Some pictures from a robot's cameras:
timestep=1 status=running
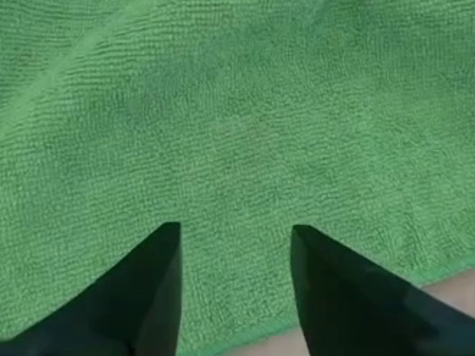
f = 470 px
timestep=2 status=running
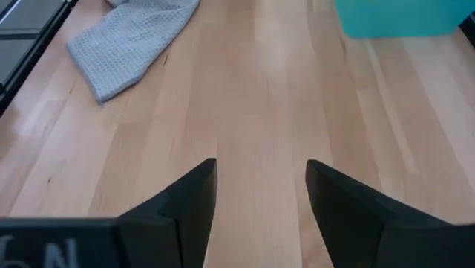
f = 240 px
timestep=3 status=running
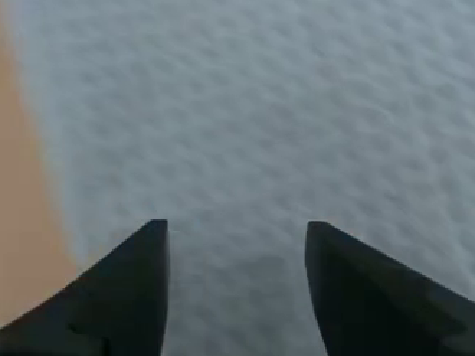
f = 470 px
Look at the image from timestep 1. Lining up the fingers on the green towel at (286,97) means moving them 0.022 m right and 0.018 m up.
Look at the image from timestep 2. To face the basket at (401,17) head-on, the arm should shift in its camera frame up.
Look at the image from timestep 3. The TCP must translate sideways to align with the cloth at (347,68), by 0.029 m right.
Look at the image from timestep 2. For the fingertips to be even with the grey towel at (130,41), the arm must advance 0.349 m.
